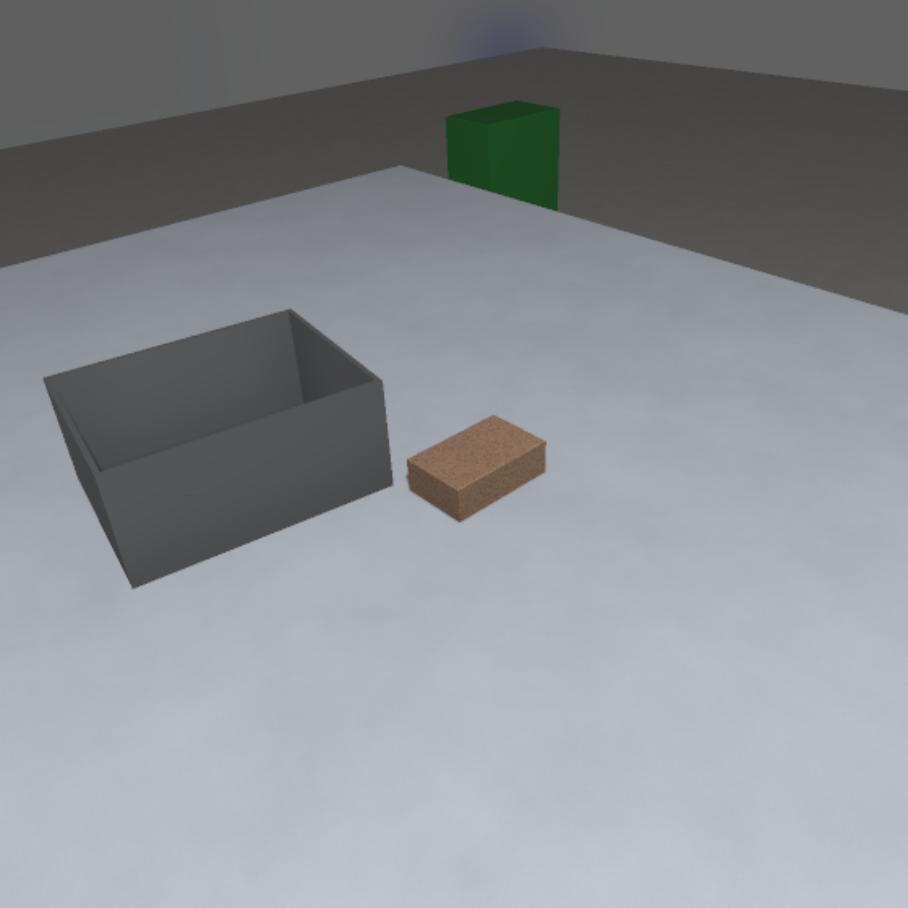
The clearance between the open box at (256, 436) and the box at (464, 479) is 0.4 in.
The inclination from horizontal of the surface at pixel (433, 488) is 90 degrees.
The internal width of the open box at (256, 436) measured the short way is 4.3 in.
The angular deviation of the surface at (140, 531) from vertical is 0 degrees.
